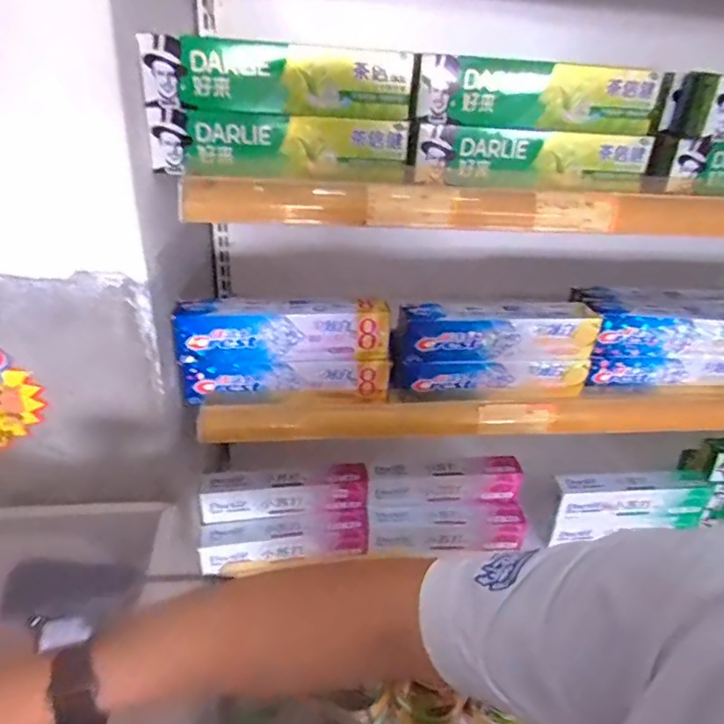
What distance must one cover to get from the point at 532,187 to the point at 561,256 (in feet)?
1.520

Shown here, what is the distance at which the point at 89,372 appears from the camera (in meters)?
0.511

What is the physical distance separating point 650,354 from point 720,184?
0.686 feet

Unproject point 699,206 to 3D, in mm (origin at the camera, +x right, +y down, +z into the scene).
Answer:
(366, -168, 581)

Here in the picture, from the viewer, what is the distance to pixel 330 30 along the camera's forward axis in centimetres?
99.7

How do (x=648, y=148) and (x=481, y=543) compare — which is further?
(x=481, y=543)

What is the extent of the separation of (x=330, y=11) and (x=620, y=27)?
0.485 meters

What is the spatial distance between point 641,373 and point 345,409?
0.385 metres

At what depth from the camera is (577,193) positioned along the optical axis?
21.28 inches

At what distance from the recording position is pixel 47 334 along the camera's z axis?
48.7cm

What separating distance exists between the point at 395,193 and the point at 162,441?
1.131 ft

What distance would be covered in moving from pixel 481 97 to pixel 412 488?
0.512 metres

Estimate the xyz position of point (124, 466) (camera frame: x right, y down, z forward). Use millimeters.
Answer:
(-250, 110, 565)

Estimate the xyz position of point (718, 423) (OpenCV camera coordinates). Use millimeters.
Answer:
(468, 81, 705)

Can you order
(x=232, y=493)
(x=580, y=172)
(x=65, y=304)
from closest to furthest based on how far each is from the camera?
(x=65, y=304) → (x=580, y=172) → (x=232, y=493)

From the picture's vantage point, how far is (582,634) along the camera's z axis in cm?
28.5

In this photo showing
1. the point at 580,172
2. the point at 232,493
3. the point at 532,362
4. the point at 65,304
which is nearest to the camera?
the point at 65,304

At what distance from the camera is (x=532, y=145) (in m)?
0.522

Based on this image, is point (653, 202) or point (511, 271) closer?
point (653, 202)

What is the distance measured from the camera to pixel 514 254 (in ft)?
3.100

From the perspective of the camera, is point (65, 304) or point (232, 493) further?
point (232, 493)

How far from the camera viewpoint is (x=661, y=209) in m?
0.575

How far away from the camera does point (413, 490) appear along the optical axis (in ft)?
2.577
